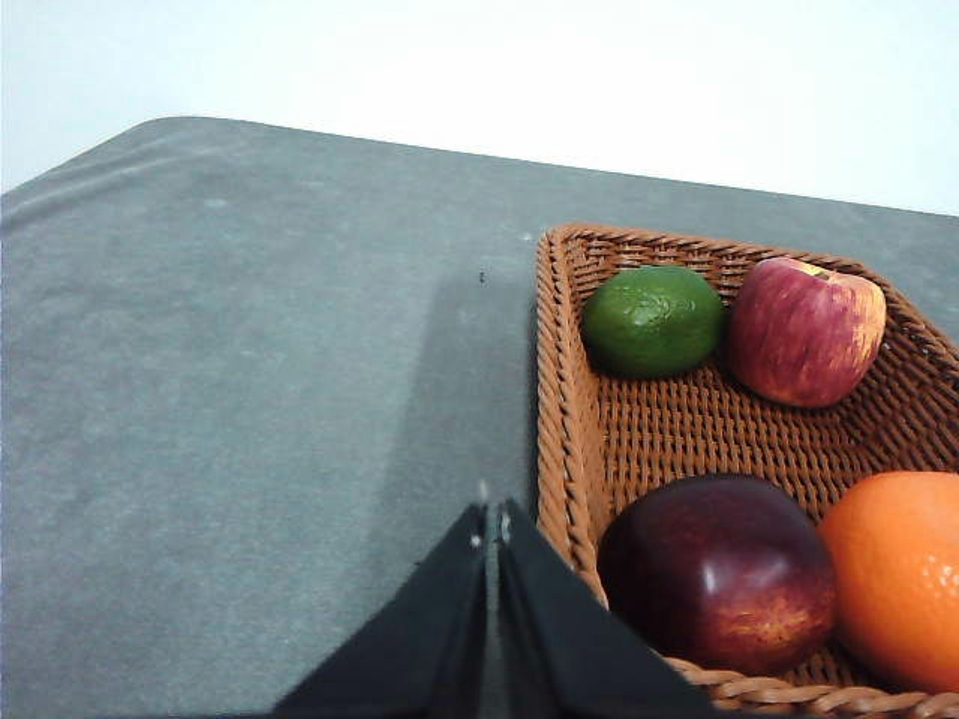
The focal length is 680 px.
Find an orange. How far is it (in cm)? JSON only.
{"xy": [898, 575], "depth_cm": 20.2}
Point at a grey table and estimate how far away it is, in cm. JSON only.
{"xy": [225, 390], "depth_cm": 33.6}
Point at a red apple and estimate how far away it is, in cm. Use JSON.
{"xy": [806, 331], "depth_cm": 32.2}
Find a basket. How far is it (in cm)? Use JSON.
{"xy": [558, 435], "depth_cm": 23.2}
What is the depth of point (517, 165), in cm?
70.7
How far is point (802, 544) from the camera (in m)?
0.198
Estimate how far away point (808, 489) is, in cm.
30.7
